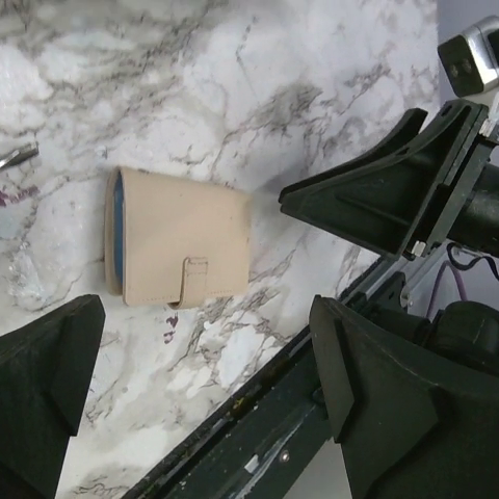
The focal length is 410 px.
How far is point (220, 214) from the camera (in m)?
0.272
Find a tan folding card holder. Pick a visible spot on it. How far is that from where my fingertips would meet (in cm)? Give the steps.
Where the fingertips would meet: pixel (205, 306), depth ≈ 14.9 cm
Tan folding card holder: pixel (177, 233), depth ≈ 24.7 cm
Ahead = object depth − fingertip depth = 24.7 − 14.9 = 9.8 cm
Right of the fingertips ≈ -2.1 cm
Down from the fingertips ≈ -3.2 cm
Distance = √(ahead² + right² + down²) = √(9.8² + (-2.1)² + (-3.2)²) = 10.5 cm
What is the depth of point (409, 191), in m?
0.255
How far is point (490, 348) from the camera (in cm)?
37.0
